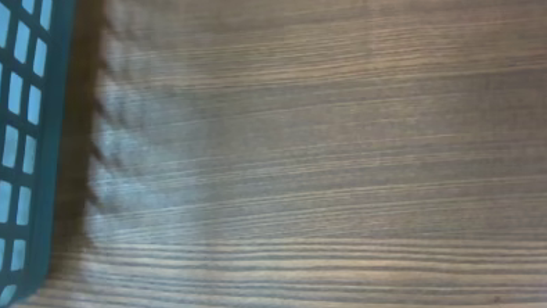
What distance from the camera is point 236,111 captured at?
0.36 metres

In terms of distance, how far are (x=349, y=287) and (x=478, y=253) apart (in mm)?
93

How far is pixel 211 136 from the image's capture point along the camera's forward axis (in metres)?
0.36

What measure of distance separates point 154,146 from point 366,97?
0.17 m

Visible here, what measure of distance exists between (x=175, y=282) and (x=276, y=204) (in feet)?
0.32

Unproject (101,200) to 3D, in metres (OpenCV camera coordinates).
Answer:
(-0.137, 0.037, 0.360)

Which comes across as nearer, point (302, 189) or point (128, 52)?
point (302, 189)

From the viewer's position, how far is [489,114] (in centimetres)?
32.6

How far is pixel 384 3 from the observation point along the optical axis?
360mm

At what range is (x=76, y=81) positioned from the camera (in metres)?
0.39

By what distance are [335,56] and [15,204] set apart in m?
0.25

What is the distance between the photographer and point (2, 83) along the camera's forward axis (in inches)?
11.45

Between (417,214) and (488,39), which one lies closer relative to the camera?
(417,214)

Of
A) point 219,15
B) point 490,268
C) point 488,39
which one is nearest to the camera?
point 490,268

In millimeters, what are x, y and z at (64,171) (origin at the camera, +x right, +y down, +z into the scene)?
(-170, 15, 371)

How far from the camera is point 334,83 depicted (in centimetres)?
35.1

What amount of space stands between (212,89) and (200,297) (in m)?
0.16

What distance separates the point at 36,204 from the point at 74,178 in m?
0.04

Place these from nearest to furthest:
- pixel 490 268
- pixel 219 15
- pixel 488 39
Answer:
pixel 490 268
pixel 488 39
pixel 219 15

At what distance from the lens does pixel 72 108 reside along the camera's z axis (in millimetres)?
383

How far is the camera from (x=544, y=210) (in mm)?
305

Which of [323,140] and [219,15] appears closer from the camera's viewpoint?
[323,140]

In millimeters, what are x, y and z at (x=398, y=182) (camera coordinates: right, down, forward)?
(91, 21, 326)
